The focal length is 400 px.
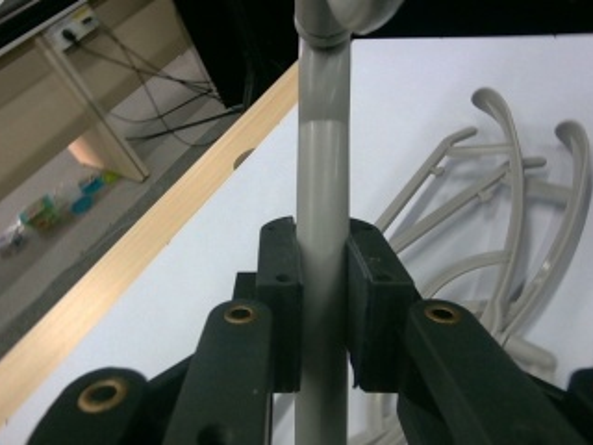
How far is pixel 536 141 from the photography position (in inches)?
13.73

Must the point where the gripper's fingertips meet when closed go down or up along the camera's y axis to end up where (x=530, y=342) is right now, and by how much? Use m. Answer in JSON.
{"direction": "down", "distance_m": 0.065}

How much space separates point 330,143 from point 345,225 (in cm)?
2.2

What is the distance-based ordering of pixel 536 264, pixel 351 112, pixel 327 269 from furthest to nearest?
pixel 351 112 > pixel 536 264 > pixel 327 269

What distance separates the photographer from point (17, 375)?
0.37 m

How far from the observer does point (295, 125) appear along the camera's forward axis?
1.570 feet

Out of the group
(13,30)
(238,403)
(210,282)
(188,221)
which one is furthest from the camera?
(13,30)

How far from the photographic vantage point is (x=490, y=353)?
0.203 ft

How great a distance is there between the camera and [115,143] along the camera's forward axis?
1.62m

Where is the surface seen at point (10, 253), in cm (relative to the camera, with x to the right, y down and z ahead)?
(-126.0, 13.5, 171.4)

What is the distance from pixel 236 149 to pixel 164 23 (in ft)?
4.58

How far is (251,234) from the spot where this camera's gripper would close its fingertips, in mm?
271

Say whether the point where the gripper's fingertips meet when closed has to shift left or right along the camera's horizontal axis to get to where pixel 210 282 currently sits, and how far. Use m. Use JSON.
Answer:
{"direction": "left", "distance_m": 0.083}

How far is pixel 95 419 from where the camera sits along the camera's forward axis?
52mm

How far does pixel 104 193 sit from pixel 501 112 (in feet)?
5.86

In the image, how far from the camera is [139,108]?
6.702 feet

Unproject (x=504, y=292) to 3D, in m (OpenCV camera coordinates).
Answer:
(0.132, 0.044, 0.259)

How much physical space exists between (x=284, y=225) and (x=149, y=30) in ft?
5.77

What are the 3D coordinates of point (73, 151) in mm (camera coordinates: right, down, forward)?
(-1127, -360, 1983)

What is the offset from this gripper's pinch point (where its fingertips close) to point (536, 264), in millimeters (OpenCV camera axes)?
(158, 21, 166)

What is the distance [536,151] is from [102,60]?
156.7cm

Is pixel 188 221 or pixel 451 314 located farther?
pixel 188 221

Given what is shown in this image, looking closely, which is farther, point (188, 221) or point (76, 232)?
point (76, 232)

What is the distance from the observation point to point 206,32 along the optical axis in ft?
4.45

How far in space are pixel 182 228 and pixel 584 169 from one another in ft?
1.15

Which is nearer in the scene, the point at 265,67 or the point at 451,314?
the point at 451,314

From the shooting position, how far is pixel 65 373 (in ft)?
1.10
